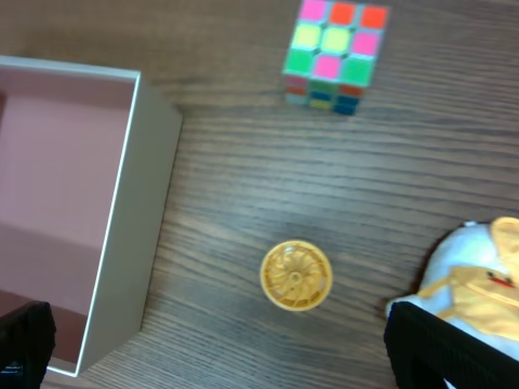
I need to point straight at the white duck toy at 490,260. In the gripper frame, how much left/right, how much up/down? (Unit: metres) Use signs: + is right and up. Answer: (0.168, -0.054)
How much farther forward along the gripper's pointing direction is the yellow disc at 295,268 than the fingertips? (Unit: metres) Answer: 0.136
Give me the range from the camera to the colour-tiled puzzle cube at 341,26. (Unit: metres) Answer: 0.229
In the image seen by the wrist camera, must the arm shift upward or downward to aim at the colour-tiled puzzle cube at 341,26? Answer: up
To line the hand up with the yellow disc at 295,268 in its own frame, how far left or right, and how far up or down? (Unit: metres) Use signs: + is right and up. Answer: (0.058, -0.083)
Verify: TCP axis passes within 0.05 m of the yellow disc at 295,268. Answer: nope
